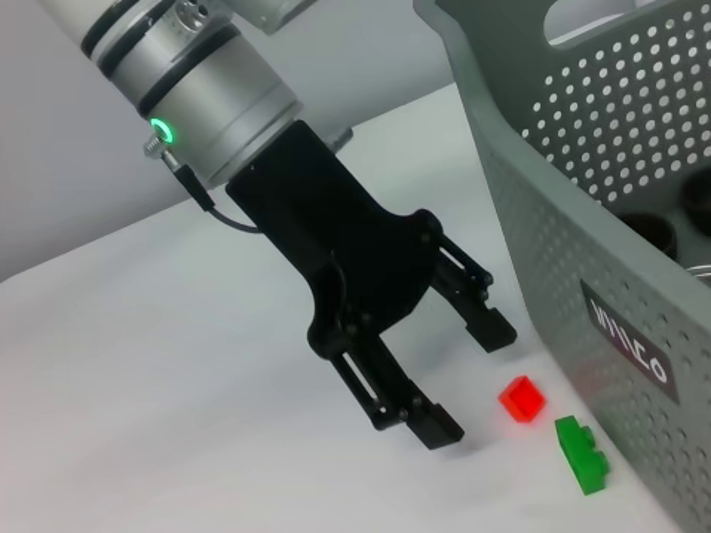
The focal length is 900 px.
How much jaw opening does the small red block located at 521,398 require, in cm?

1.8cm

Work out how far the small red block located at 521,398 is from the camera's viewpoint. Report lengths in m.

0.435m

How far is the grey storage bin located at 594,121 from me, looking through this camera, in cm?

47.4cm

